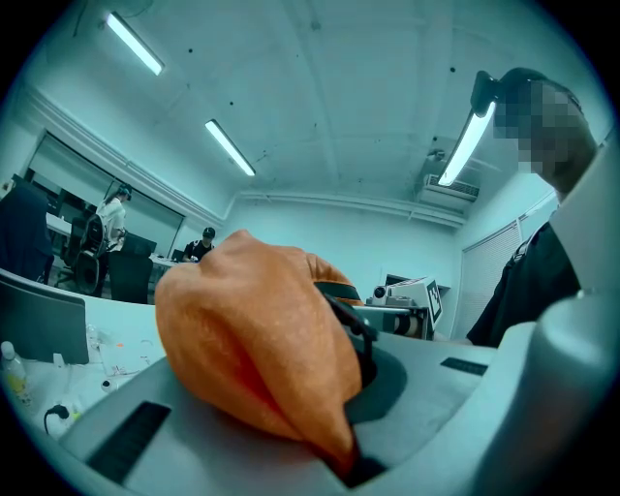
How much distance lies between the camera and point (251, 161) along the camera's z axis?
263.9 cm

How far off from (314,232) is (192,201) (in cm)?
242.9

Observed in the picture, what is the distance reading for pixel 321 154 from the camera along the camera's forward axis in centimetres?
222.8

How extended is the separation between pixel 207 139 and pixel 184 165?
0.681m

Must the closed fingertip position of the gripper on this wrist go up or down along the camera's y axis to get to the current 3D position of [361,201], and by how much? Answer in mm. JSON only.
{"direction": "up", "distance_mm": 852}

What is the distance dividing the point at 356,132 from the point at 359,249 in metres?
1.818

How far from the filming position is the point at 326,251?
2498 mm

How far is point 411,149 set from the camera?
1.646 m

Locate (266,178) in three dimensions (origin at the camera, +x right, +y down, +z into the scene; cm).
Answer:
(-94.9, -156.9, 303.3)

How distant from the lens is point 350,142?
1.899 metres

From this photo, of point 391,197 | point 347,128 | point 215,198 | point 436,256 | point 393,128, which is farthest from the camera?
point 215,198

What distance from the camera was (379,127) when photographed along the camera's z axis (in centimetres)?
153.7

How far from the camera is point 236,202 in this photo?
3.355 m

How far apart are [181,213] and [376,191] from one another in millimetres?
4127

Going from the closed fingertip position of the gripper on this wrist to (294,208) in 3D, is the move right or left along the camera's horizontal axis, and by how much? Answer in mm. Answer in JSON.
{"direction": "left", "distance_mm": 319}

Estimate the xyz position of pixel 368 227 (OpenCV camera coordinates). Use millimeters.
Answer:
(1048, -377, 2462)

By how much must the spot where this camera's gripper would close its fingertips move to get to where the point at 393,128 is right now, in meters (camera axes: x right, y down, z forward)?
(1.124, -1.667, 1.359)

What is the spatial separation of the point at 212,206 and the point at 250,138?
66.84 inches

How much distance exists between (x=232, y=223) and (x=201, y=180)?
116.7 centimetres

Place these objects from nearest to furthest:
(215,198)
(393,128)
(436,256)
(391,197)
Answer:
(393,128) → (436,256) → (391,197) → (215,198)

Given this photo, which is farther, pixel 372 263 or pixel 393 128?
pixel 372 263

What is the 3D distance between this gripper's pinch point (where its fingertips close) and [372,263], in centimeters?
239.8

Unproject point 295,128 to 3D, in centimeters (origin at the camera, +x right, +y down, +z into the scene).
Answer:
(-20.4, -185.1, 187.3)

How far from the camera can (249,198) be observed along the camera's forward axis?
3.195 metres

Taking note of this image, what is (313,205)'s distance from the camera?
283.9 cm

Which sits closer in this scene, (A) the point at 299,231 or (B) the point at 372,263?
(B) the point at 372,263

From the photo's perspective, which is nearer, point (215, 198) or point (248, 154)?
point (248, 154)
